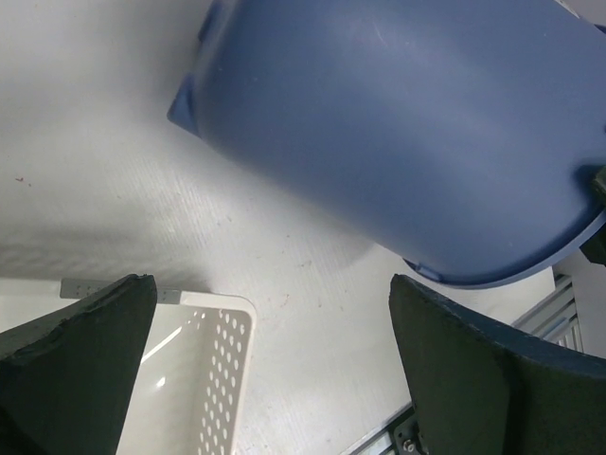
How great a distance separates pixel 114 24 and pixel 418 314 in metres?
0.343

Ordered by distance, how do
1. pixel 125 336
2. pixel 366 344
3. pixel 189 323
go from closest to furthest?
pixel 125 336 → pixel 189 323 → pixel 366 344

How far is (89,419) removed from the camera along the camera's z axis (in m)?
0.097

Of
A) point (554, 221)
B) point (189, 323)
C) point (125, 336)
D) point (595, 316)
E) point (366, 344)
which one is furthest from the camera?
point (595, 316)

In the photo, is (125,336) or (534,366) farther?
(125,336)

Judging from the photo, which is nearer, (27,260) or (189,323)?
(27,260)

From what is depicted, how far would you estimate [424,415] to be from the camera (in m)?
0.117

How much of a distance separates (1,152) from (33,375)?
303mm

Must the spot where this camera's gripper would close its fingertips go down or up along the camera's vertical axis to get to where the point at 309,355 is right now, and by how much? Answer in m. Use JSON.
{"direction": "down", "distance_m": 0.120}

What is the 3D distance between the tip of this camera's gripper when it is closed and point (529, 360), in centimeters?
8.9

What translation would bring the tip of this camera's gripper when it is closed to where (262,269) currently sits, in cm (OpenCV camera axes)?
(-2.9, 2.1, 27.0)

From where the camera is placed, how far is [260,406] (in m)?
0.431

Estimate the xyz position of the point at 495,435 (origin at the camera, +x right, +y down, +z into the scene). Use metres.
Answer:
(0.037, 0.040, 0.081)

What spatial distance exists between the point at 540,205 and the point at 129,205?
31.1 cm

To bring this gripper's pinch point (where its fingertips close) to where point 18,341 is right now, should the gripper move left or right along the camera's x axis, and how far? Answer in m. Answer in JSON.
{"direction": "left", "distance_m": 0.047}

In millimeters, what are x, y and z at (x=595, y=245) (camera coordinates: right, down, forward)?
(207, 13, 308)

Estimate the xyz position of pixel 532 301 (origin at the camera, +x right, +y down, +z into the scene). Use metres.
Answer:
(0.350, 0.115, 0.655)

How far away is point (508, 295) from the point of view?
0.622 metres

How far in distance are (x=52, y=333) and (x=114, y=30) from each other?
0.326 m

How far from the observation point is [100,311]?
102 mm

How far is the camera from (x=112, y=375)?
0.360 feet

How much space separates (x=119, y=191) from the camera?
0.346 m

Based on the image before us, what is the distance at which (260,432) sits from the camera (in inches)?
17.06

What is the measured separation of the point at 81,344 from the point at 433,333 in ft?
0.288

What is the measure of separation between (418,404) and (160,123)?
1.044 feet

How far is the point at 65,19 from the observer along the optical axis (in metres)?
0.316

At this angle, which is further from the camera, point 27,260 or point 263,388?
point 263,388
